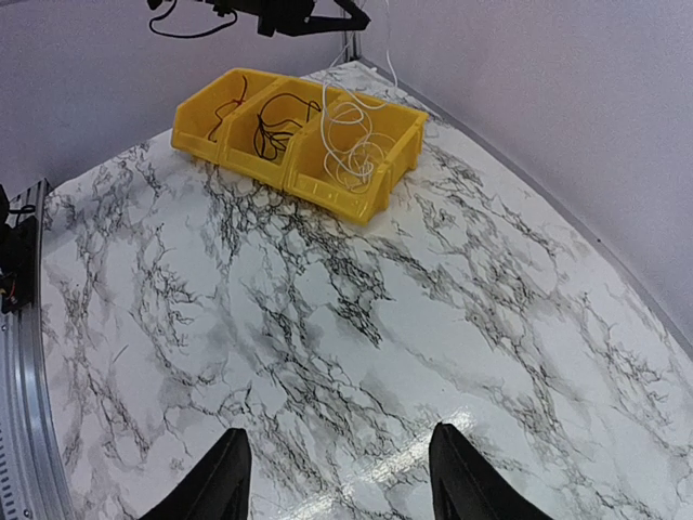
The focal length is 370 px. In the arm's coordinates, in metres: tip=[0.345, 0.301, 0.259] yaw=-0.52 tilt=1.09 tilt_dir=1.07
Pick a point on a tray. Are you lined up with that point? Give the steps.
Tray: pixel (324, 191)
Where the gripper would land if lowered vertically: (351, 481)
Error right in the picture ≈ -0.024 m
Error up in the picture ≈ 0.314 m
Picture right, in the arm's axes = (cos(yaw), sin(yaw)) = (cos(-0.52), sin(-0.52)) = (0.868, -0.497)
Picture up, in the arm's axes = (-sin(yaw), cos(yaw)) = (0.497, 0.868)
Move = error right · picture right + error up · picture up = -0.024 · (0.868, -0.497) + 0.314 · (0.497, 0.868) = (0.135, 0.284) m
Target = tip + move = (0.345, 0.301) + (0.135, 0.284) = (0.480, 0.585) m
Distance to move = √(0.135² + 0.284²) = 0.314 m
Lined up (within 0.02 m)? 0.314 ≥ 0.02, so no
